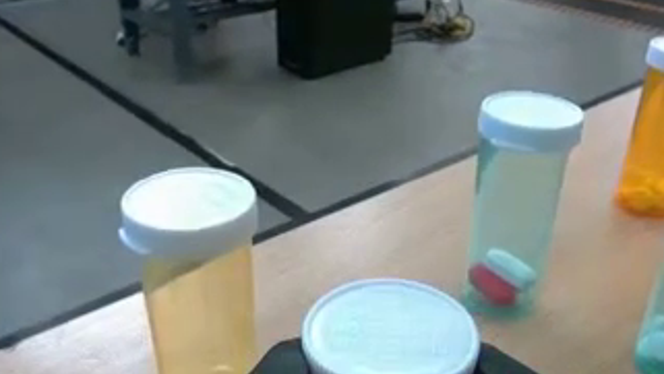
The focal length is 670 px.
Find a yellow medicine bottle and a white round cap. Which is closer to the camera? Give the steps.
Yellow medicine bottle: at (389, 339), depth ≈ 10.1 cm
White round cap: at (189, 205), depth ≈ 12.9 cm
Depths: 10.1 < 12.9
Answer: yellow medicine bottle
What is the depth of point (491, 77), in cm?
338.6
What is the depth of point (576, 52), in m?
3.713
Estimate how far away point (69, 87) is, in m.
3.190
